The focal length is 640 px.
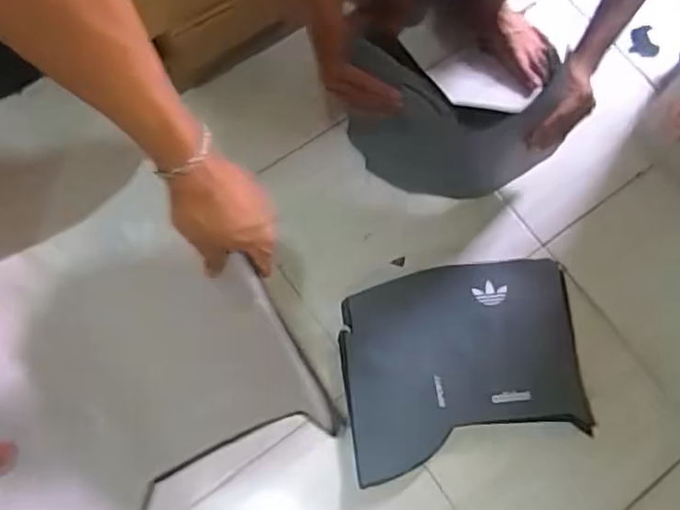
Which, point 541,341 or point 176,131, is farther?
point 541,341

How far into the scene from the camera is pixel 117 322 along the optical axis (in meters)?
0.599

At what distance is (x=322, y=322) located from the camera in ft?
3.350

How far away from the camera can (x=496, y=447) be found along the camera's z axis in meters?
0.954

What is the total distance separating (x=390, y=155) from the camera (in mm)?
1072

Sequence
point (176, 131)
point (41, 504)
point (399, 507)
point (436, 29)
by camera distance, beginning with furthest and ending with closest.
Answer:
point (436, 29), point (399, 507), point (41, 504), point (176, 131)

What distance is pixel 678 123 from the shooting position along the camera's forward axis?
1021 millimetres

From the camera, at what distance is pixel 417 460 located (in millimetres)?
956

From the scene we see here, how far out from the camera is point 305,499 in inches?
37.17

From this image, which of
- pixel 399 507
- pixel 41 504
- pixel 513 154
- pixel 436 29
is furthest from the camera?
pixel 436 29

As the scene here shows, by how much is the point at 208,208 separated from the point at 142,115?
8.5 centimetres

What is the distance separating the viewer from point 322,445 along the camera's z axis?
3.164ft

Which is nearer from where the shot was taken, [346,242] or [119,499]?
[119,499]

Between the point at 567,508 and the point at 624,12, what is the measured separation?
0.743 meters

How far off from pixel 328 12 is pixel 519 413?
75.0 centimetres

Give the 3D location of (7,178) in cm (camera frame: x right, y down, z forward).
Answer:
(-55.1, -12.7, 105.5)

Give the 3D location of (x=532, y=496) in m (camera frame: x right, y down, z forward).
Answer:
(0.284, 0.357, 0.936)

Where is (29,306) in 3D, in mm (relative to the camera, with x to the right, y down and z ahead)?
(-286, 47, 584)

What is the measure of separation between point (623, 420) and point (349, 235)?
52.4 cm

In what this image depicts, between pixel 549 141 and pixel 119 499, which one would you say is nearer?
pixel 119 499

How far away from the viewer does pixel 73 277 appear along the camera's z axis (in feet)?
1.948

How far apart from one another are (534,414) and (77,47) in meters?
0.833

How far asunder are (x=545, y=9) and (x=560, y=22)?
0.128 ft
